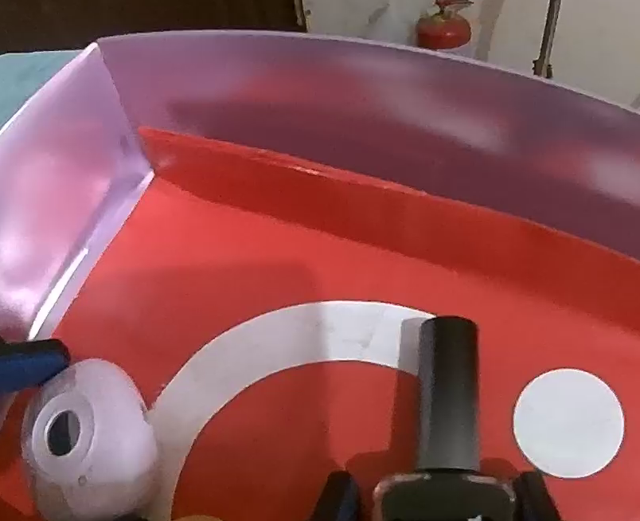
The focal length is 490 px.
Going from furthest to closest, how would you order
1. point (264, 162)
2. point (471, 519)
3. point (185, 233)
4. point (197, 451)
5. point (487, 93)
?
1. point (185, 233)
2. point (264, 162)
3. point (197, 451)
4. point (487, 93)
5. point (471, 519)

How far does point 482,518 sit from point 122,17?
1.005 meters

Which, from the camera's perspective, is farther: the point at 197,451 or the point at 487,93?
the point at 197,451

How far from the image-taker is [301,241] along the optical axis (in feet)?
0.541

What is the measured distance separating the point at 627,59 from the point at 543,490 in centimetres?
111.4

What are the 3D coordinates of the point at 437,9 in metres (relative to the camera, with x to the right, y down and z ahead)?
(0.236, -0.605, 1.030)

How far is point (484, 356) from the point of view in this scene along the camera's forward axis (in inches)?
5.15

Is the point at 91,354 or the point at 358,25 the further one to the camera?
the point at 358,25

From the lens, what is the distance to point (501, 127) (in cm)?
11.5

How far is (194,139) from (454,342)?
4.48 inches

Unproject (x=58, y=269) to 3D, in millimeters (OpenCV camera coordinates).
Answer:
(-106, -2, 177)

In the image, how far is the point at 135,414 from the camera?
12.7 cm

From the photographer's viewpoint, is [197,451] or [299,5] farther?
[299,5]

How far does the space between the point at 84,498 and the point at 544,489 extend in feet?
0.385

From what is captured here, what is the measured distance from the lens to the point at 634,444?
0.347 feet

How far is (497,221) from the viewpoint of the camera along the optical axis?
126mm

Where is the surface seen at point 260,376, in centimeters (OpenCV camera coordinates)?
(-1.8, 3.4, 14.2)

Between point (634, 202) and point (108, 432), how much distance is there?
0.495ft

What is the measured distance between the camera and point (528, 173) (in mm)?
120

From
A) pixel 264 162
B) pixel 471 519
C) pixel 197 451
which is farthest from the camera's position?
pixel 264 162

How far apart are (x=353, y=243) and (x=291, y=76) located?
5.7cm

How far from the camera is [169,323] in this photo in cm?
16.0

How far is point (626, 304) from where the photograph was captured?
0.117m
